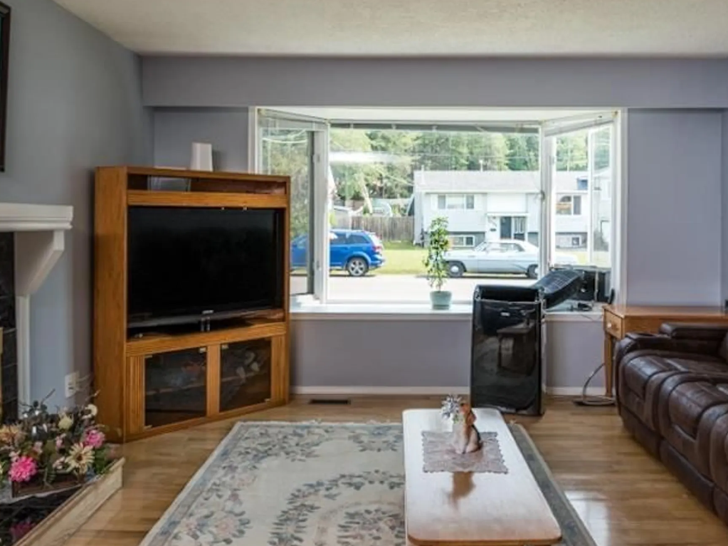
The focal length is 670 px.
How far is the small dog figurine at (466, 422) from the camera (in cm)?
269.3
